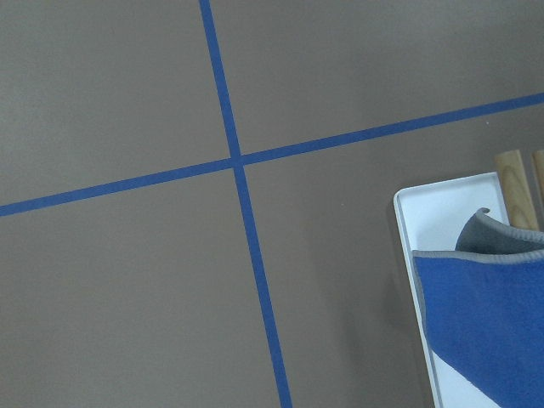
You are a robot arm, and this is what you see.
The distance from the camera to point (265, 35) is 39 cm.
The straight-line distance between point (265, 35) and point (41, 42) is 22 cm.
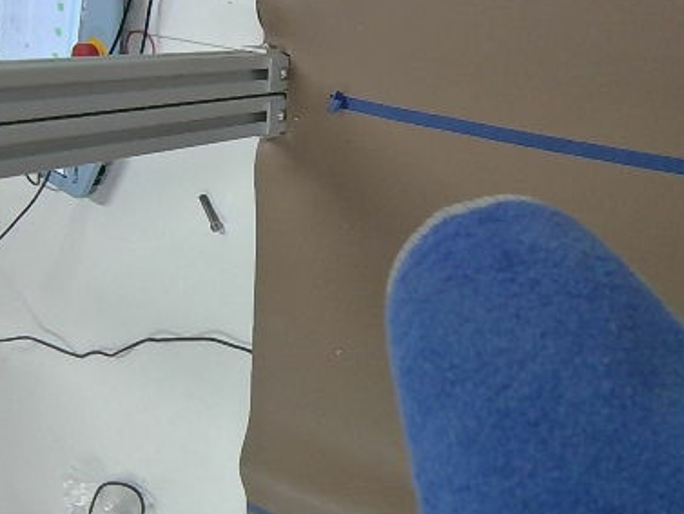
The distance from the camera to point (296, 442) is 76 cm.
The straight-line distance between point (296, 442) and point (356, 64) is 34 cm.
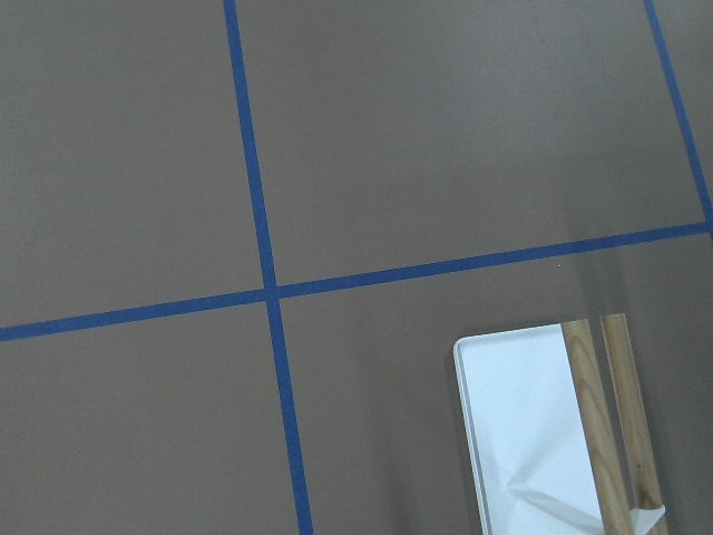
The distance from the camera to point (505, 283) is 44 cm.
The straight-line distance between point (375, 324) and point (616, 326) is 17 cm.
